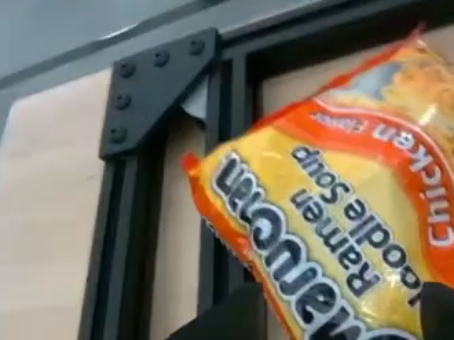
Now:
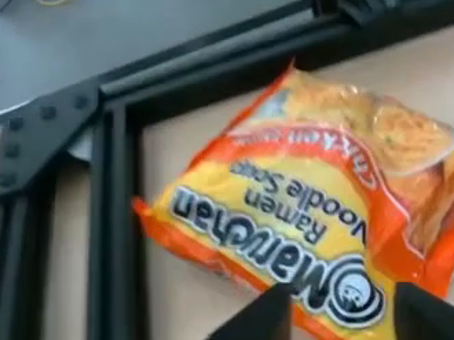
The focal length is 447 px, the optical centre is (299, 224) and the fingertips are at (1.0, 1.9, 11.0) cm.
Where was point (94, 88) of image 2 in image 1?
[211, 32]
